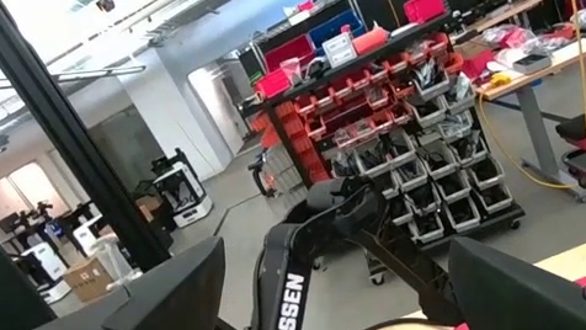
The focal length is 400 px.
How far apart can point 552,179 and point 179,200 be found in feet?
13.893

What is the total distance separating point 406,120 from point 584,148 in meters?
1.000

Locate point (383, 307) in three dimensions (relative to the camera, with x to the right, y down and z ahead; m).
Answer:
(0.485, 0.764, 2.092)

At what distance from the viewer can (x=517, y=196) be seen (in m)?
2.401

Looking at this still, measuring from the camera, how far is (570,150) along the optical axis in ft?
7.834

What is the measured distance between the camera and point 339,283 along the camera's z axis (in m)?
2.489

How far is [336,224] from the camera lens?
408 millimetres

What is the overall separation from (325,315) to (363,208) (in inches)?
79.58

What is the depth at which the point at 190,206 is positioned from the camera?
17.287 feet

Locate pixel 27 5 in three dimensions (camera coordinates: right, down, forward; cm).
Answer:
(-233.5, -139.9, 356.1)

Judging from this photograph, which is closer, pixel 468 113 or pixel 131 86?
pixel 468 113

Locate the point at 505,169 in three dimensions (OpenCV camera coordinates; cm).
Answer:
(148.1, 3.2, 275.0)

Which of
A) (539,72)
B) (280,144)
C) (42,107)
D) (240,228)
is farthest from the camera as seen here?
(240,228)

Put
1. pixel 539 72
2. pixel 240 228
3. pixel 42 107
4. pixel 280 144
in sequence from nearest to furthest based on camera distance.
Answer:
pixel 42 107, pixel 539 72, pixel 280 144, pixel 240 228

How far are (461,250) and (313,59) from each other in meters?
2.103

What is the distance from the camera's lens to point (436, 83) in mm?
1979

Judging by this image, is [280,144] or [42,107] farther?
[280,144]

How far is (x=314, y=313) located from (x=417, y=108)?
1313 mm

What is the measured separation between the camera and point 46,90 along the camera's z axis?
484mm

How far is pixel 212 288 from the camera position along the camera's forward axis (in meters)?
0.093

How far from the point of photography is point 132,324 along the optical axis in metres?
0.060

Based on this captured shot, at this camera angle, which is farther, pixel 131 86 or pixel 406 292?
pixel 131 86

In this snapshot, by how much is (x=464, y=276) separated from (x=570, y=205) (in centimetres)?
248.6
